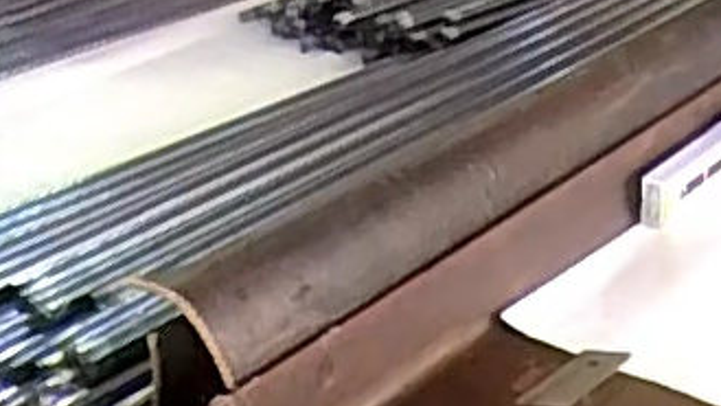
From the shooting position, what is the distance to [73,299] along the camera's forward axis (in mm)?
559

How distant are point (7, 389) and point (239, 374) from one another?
0.488ft

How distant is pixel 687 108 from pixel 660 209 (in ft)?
0.212

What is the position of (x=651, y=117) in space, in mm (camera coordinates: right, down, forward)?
(140, -41, 594)

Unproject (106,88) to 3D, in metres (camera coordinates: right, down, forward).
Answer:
(-0.187, -0.084, 0.925)

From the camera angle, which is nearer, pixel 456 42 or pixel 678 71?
pixel 678 71

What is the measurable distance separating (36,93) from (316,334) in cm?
53.2

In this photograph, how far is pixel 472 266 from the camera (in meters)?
0.508

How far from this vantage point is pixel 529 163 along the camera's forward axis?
536mm

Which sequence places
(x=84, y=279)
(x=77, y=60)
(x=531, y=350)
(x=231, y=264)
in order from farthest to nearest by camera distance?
(x=77, y=60) → (x=84, y=279) → (x=531, y=350) → (x=231, y=264)

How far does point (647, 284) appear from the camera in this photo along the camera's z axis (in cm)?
54.0

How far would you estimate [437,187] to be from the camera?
1.661ft

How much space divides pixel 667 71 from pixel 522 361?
19.3 centimetres

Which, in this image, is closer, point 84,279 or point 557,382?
point 557,382

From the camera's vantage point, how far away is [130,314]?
0.525 metres

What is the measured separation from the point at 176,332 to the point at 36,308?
133 mm

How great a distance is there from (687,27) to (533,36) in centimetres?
20.5

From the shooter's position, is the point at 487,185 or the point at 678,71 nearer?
the point at 487,185

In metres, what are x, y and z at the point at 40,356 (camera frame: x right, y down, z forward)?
(-0.134, 0.064, 0.532)

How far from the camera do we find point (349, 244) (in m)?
0.477

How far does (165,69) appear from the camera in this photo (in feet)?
3.077

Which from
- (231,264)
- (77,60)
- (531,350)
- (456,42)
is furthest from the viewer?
(77,60)

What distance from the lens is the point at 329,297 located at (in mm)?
461
